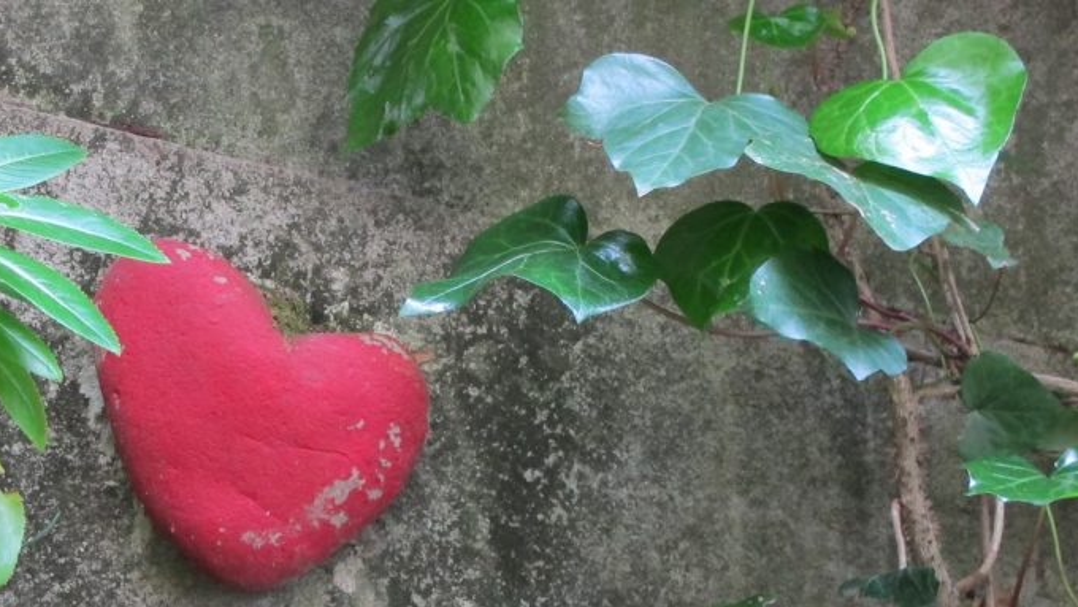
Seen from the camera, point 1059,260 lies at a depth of 112.4cm.
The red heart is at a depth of 107.0cm.
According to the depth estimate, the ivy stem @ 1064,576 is 108.4cm from the camera.
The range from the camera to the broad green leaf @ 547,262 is 99.8cm.
